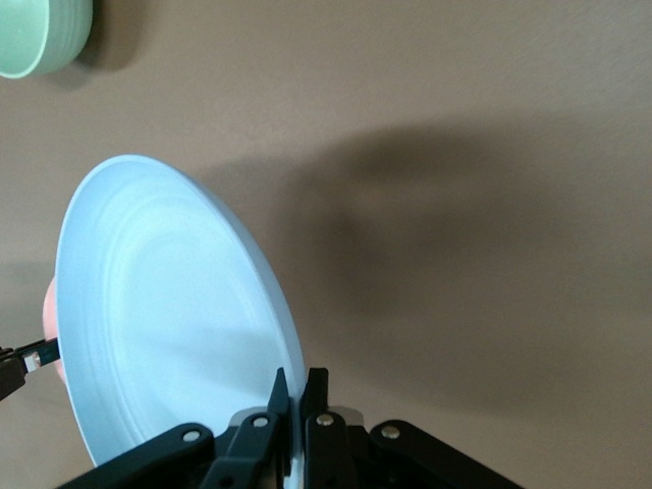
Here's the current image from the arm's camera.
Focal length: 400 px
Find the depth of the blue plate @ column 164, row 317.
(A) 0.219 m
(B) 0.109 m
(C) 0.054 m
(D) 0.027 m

A

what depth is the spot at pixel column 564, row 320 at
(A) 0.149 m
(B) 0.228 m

B

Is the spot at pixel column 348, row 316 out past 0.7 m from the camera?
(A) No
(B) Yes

A

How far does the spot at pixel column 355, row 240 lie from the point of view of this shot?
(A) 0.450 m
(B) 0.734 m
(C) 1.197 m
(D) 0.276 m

D

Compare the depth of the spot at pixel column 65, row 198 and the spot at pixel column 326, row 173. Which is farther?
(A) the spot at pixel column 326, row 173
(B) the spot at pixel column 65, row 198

B

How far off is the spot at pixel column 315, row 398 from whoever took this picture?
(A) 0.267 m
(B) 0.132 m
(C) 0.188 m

B

